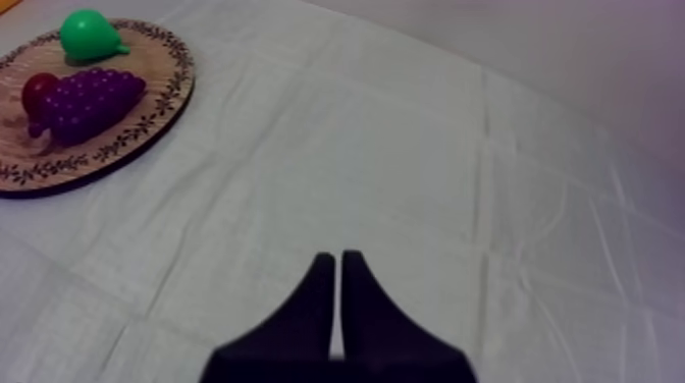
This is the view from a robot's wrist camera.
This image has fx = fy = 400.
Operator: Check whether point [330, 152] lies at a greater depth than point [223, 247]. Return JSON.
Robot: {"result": true}
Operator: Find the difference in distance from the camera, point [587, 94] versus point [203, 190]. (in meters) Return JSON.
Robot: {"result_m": 0.257}
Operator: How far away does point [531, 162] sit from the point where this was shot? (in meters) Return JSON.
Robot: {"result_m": 0.460}
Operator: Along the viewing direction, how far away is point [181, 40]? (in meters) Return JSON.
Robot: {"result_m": 0.456}
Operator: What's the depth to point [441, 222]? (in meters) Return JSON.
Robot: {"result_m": 0.361}
